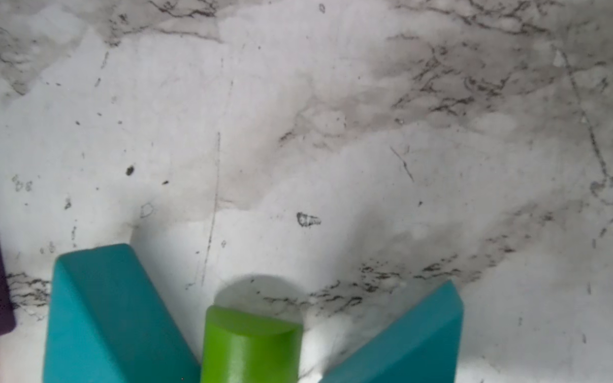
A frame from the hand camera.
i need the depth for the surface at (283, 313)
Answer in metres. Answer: 0.124 metres
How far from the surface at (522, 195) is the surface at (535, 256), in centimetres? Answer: 1.9 centimetres
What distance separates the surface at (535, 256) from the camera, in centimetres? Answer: 9.9 centimetres
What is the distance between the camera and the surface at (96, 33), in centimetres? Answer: 14.9 centimetres
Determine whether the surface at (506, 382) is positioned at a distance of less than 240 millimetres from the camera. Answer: yes
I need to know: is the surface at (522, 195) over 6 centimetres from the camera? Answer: yes
